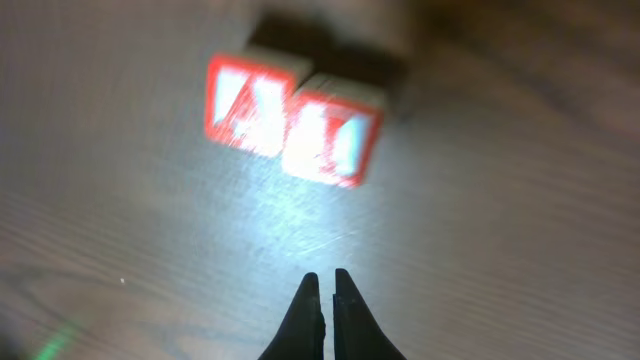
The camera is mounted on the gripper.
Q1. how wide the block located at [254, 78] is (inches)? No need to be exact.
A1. That'd be about 1 inch.

